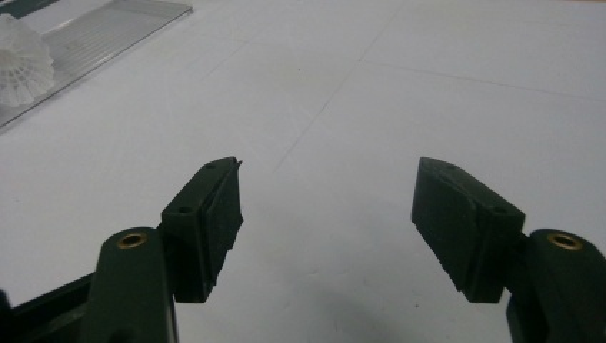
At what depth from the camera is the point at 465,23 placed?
0.929 ft

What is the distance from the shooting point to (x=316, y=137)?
8.14 inches

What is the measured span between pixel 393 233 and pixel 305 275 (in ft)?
0.16

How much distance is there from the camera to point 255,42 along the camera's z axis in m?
0.31

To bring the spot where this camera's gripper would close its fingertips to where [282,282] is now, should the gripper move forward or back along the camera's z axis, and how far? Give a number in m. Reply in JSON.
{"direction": "forward", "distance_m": 0.033}

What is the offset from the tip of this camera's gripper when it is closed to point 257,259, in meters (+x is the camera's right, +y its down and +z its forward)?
(-0.031, 0.037, 0.042)

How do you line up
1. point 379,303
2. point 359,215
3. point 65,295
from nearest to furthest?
point 65,295 < point 379,303 < point 359,215

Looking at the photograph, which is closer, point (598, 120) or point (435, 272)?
point (435, 272)

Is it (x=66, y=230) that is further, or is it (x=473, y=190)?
(x=66, y=230)

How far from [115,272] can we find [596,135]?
0.25 meters

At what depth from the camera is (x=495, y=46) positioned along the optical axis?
0.25 meters

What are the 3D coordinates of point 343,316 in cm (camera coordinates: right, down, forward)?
(1.8, 6.2, 13.3)

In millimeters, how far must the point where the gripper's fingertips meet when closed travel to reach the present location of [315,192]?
65

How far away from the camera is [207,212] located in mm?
74

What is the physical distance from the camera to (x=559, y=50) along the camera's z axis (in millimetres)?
240

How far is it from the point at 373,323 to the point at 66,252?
6.61 inches

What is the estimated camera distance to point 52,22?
0.42 meters

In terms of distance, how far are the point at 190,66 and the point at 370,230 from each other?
23.2cm

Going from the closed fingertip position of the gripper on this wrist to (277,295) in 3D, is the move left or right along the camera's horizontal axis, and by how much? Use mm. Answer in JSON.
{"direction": "left", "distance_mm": 20}

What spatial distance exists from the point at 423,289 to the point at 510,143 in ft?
0.36

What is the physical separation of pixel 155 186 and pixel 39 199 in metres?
0.08

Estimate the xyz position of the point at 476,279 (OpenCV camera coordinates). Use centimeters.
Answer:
(4.1, 2.6, 7.3)

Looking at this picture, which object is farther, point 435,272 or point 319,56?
point 319,56

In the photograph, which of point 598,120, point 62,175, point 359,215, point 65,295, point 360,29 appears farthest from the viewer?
point 360,29

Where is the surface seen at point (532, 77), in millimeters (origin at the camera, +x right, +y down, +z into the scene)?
(166, -67, 222)

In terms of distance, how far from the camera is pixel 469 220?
7.5 centimetres

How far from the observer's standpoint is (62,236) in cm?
18.0
